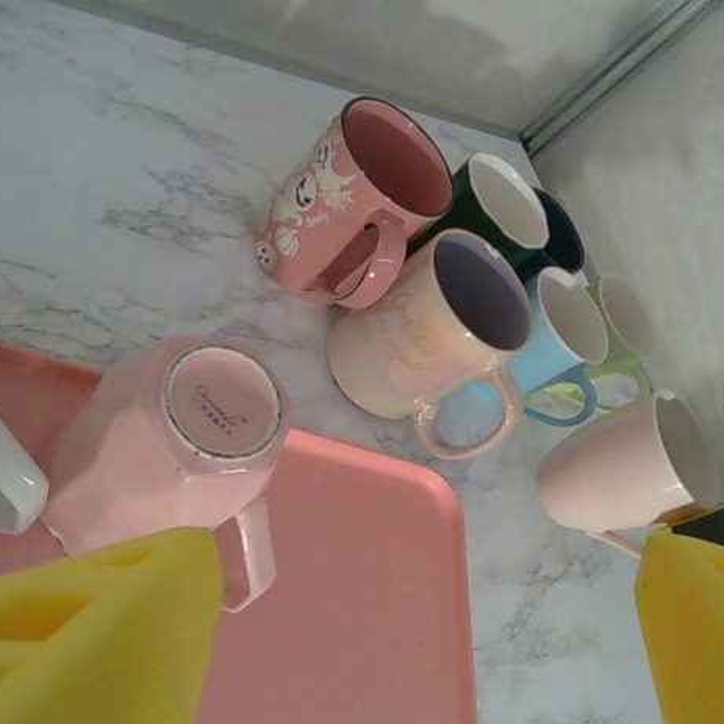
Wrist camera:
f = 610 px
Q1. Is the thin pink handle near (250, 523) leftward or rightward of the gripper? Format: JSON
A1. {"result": "left"}

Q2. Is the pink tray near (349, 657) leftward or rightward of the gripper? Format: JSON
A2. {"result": "left"}

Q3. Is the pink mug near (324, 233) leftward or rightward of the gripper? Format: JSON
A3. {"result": "left"}

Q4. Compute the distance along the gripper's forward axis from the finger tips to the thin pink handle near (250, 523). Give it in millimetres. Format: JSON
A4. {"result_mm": 117}

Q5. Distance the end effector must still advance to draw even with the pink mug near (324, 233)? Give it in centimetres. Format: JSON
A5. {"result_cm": 29.8}

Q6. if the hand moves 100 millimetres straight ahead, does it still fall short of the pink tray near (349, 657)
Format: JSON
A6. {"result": true}

